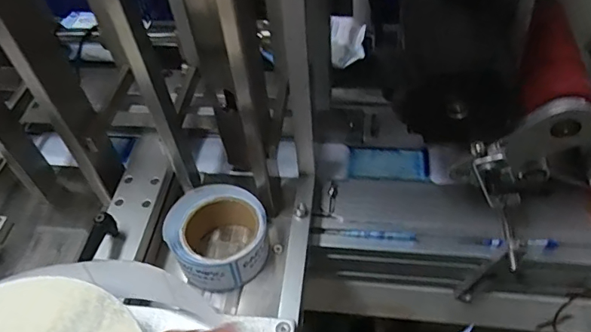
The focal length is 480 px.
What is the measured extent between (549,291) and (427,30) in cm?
34.9

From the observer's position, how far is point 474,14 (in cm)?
41.5

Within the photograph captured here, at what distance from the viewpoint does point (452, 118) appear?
1.367ft

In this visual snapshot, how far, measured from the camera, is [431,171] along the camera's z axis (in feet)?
1.961

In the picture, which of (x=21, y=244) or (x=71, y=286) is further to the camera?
(x=21, y=244)

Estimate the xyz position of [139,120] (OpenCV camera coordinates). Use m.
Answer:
(-0.196, -0.057, 0.601)

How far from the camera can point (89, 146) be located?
1.738ft

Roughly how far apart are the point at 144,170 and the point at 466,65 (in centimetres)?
37.0

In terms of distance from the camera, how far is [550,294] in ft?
1.861

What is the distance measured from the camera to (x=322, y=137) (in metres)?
0.627

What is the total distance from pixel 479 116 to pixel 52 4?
0.516 metres

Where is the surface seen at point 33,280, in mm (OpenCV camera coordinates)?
(-229, 100, 420)

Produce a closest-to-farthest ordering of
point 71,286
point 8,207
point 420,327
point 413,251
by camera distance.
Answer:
point 71,286 → point 413,251 → point 8,207 → point 420,327

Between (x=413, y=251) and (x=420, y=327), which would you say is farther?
(x=420, y=327)

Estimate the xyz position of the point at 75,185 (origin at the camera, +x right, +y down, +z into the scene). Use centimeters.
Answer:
(-29.6, 2.6, 64.6)

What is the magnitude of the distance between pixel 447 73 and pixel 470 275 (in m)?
0.249

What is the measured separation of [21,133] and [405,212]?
19.13 inches

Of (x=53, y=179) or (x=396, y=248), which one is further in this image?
(x=53, y=179)

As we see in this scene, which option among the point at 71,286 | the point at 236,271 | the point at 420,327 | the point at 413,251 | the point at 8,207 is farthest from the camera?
the point at 420,327

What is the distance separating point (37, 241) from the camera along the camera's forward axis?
56.9 cm

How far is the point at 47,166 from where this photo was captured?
0.627m

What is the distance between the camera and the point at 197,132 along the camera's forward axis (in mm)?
626

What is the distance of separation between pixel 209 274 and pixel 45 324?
0.502 ft
